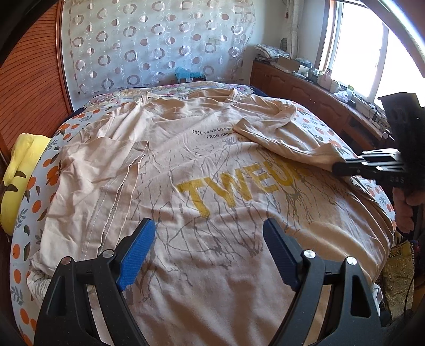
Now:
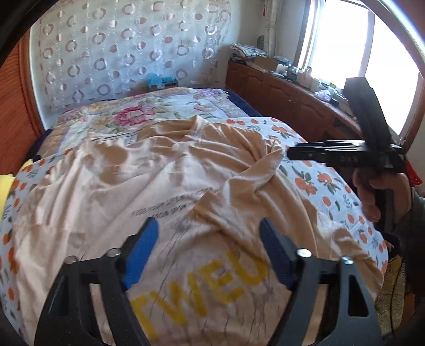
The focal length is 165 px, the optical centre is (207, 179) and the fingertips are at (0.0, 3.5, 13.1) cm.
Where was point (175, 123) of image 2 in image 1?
[218, 90]
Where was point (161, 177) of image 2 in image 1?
[211, 117]
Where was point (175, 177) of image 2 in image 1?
[222, 118]
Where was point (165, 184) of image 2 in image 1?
[215, 121]
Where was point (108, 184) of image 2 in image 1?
[168, 119]
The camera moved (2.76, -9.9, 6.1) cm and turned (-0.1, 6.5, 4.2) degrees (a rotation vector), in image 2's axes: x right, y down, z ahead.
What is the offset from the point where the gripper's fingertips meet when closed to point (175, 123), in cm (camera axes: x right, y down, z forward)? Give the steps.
Match in image 1: (218, 90)
Lens distortion: too large to triangulate
Estimated depth ≈ 26.3 cm
Right of the camera ≈ -5.5 cm
Down from the camera ≈ -9.5 cm
From the fingertips = (right, down, depth) - fingertips = (-5.5, -9.5, 26.3) - (0.0, 3.5, 13.1) = (-5.5, -13.0, 13.2) cm
If I closed now, would that point be between the fingertips? no
